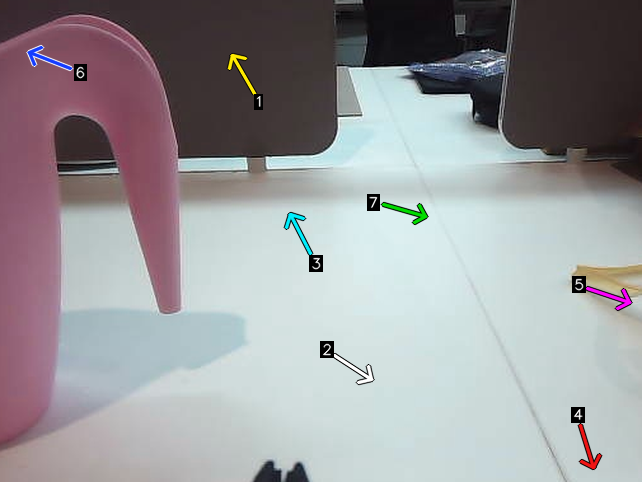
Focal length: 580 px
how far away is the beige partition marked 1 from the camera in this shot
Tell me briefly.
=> Somewhere near 68.4 cm.
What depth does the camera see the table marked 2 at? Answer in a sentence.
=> The depth is 37.0 cm.
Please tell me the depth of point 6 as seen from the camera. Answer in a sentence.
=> It's about 25.4 cm away.
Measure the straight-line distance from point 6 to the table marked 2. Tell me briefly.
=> Somewhere around 25.8 cm.
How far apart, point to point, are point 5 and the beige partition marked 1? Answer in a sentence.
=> My estimate is 49.5 cm.
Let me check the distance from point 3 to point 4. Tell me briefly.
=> roughly 39.2 cm
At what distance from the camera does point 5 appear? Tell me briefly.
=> About 44.5 cm.
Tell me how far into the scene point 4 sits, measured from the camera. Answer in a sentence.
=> Point 4 sits about 30.1 cm away.
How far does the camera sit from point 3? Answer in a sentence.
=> The depth is 61.7 cm.
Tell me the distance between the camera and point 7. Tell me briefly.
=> Looks like 60.6 cm.
